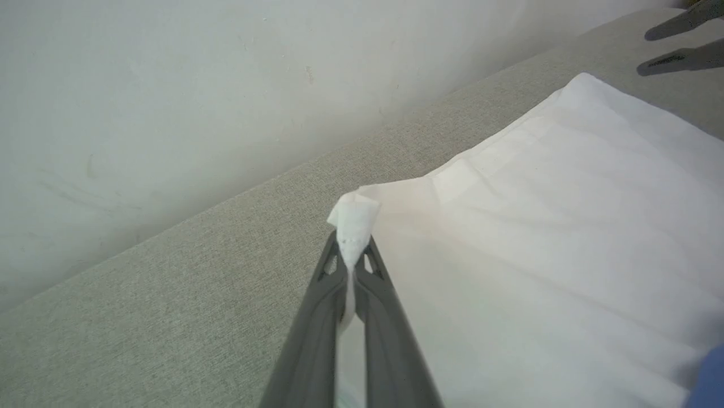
- For the spot at (100,59) and the spot at (62,213), whose distance to the camera is larger? Answer in a sentence.
- Of the spot at (100,59) and the spot at (62,213), the camera is farther from the spot at (62,213).
- Looking at this photo, is the spot at (205,352) or the spot at (324,14) farther from where the picture was taken? Answer in a sentence.
- Between the spot at (205,352) and the spot at (324,14), the object deeper in the scene is the spot at (324,14).
- What's the distance to the spot at (164,344) from the camera position? Answer in a sentence.
- The spot at (164,344) appears at a camera distance of 16 cm.
- What's the z-distance of the spot at (313,64) from the camera? Answer in a sentence.
- The z-distance from the camera to the spot at (313,64) is 29 cm.
- distance camera the spot at (319,67)
Answer in a sentence.
- The distance from the camera to the spot at (319,67) comes out to 29 cm.
- Between the spot at (319,67) and the spot at (324,14), how far is it? Answer in a sentence.
- From the spot at (324,14) to the spot at (319,67) it is 5 cm.
